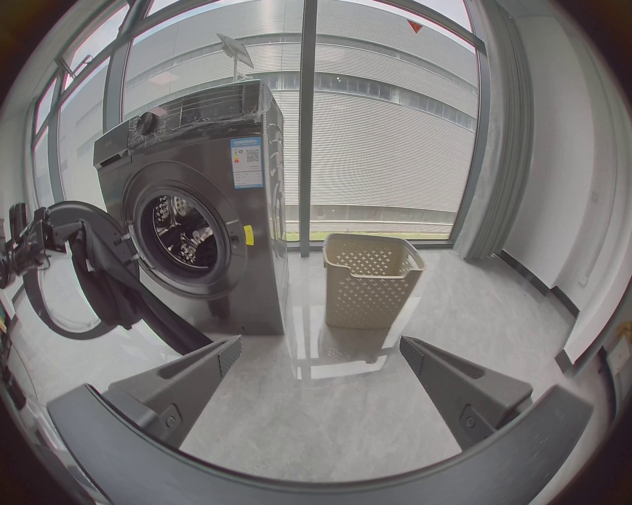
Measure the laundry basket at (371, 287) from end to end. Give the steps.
True size ≈ 41.0 cm
Edges: (369, 328), (374, 236)
Size in pixels = √((374 - 369)² + (328 - 236)²) = 92 px
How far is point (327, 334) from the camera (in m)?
0.688
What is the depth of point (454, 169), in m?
1.076
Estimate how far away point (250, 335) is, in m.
0.649
